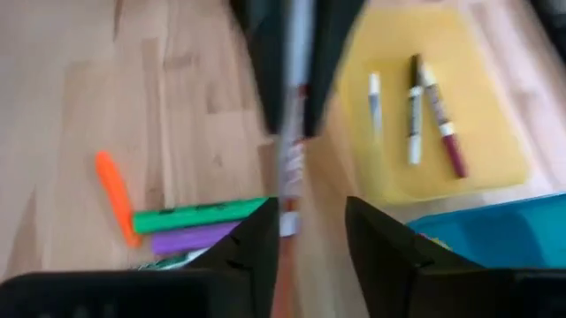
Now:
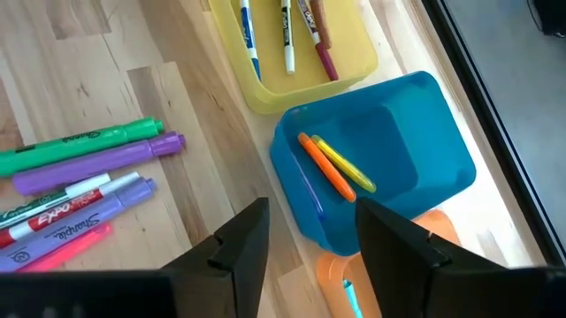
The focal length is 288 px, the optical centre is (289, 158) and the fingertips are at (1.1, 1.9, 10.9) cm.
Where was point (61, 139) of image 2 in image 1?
[195, 207]
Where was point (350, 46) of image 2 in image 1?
[488, 146]
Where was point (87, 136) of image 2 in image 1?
[216, 207]
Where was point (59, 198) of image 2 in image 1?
[182, 262]
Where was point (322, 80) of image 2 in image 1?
[447, 176]
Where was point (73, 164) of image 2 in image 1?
[200, 232]
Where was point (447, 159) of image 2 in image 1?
out of view
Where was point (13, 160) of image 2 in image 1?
[155, 220]
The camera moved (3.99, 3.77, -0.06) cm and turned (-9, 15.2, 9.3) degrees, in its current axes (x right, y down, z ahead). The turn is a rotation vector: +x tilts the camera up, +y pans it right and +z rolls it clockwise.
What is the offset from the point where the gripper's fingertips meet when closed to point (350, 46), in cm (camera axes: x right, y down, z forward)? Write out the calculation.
Same point in image 1: (488, 146)
Lens distortion: small
With the camera's turn undone = (488, 146) rotated by (9, -15.2, -9.3) degrees = (387, 81)
Shift in x = 387 - 350 = 37 px
Pixels from centre = 387 - 289 = 98 px
Depth = (focal length * move right - pixels from centre * move ahead) / shift = (288 * 3.99 - 98 * (-0.06)) / 37 = (1149.12 - (-5.88)) / 37 = 1155 / 37 = 31.2 cm
Right of the camera = (x - centre x) * depth / focal length = (350 - 289) * 31.2 / 288 = 6.6 cm
Down from the camera = (y - centre y) * depth / focal length = (46 - 158) * 31.2 / 288 = -12.1 cm
Offset = (right, down, depth) - fingertips = (6.6, -12.1, 31.2) - (1.1, 1.9, 10.9) = (5.5, -14.0, 20.3) cm
Between the fingers? no
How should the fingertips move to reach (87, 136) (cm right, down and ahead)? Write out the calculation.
Same point in image 1: (216, 207)
Lens distortion: small
With the camera's turn undone = (216, 207) rotated by (9, -15.2, -9.3) degrees = (136, 183)
Shift in x = 136 - 87 = 49 px
Pixels from centre = 136 - 289 = -153 px
Depth = (focal length * move right - pixels from centre * move ahead) / shift = (288 * 3.99 - (-153) * (-0.06)) / 49 = (1149.12 - 9.18) / 49 = 1139.94 / 49 = 23.3 cm
Right of the camera ~ -16.6 cm
Down from the camera ~ -1.8 cm
Offset = (right, down, depth) - fingertips = (-16.6, -1.8, 23.3) - (1.1, 1.9, 10.9) = (-17.7, -3.7, 12.4) cm
Between the fingers? no
